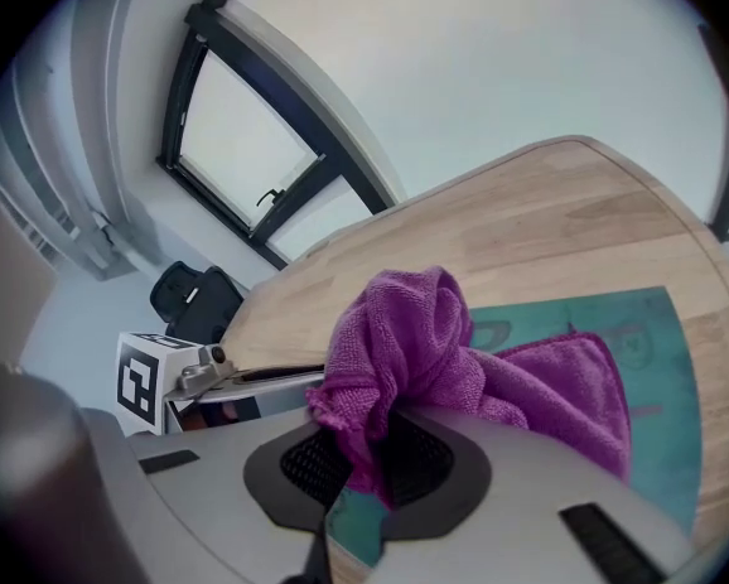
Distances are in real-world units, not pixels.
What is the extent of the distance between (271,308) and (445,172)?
2.489ft

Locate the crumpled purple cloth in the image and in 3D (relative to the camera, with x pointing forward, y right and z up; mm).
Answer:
(410, 336), at (84, 21, -20)

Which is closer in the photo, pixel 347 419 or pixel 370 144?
pixel 347 419

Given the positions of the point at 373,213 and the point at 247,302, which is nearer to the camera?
the point at 373,213

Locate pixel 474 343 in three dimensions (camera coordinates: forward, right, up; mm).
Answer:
(128, 84, -39)

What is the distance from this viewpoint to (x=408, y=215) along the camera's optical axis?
1.090 feet

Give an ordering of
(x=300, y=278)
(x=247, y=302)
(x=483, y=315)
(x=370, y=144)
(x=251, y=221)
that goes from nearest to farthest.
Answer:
(x=483, y=315)
(x=300, y=278)
(x=370, y=144)
(x=247, y=302)
(x=251, y=221)

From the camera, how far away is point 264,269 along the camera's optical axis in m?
1.213

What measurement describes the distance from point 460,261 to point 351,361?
16.6 cm

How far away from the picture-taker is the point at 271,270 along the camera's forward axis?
125.6cm

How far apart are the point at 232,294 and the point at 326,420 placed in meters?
1.217

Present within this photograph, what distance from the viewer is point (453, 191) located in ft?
0.944

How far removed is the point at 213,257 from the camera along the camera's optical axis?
0.976 meters

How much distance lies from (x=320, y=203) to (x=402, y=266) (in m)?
0.739

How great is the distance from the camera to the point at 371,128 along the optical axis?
22.49 inches

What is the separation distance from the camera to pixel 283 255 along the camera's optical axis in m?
1.261

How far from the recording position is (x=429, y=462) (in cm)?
5.8

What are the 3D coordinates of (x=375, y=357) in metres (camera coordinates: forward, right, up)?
(0.081, 0.005, -0.029)
